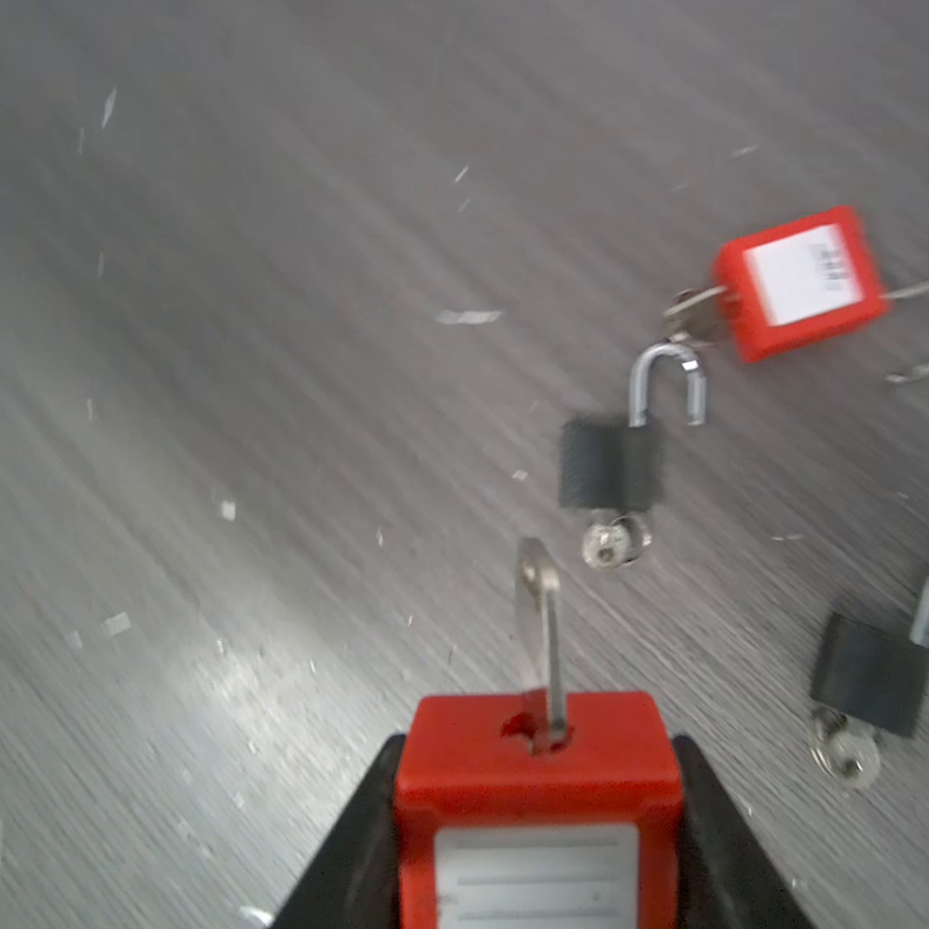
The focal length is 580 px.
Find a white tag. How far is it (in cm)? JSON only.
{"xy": [533, 886], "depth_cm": 7.6}
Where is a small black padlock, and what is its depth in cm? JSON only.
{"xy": [868, 683], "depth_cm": 18.8}
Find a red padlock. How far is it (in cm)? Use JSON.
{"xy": [799, 286], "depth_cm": 19.8}
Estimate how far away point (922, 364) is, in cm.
21.2
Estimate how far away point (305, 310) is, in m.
0.235
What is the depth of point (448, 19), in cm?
24.8
